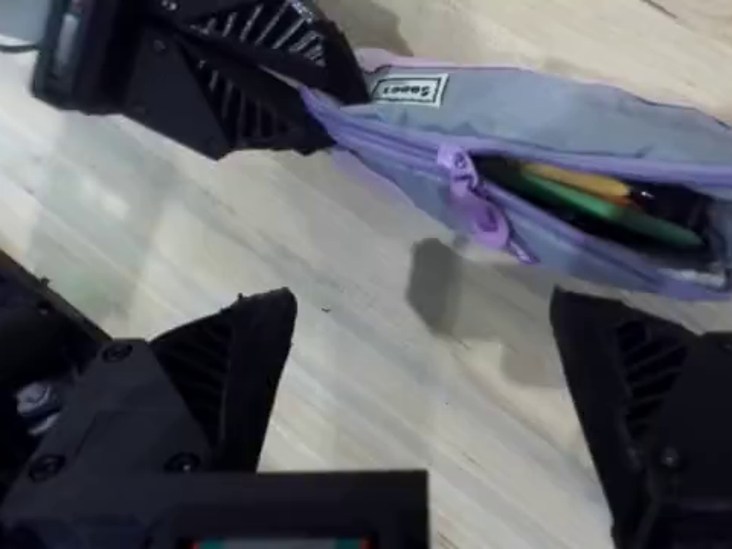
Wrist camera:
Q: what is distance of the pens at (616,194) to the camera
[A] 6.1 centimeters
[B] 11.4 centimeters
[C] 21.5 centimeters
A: [C] 21.5 centimeters
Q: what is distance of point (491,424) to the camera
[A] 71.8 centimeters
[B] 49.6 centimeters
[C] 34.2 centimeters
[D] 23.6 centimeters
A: [C] 34.2 centimeters
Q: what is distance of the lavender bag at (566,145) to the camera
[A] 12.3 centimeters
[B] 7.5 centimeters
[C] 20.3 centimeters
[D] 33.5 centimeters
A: [C] 20.3 centimeters
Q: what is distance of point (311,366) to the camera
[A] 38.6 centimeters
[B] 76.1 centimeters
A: [A] 38.6 centimeters
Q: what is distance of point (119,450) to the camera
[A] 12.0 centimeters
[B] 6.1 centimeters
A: [A] 12.0 centimeters
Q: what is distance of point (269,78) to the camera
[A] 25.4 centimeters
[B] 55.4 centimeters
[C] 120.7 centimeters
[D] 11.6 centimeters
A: [A] 25.4 centimeters
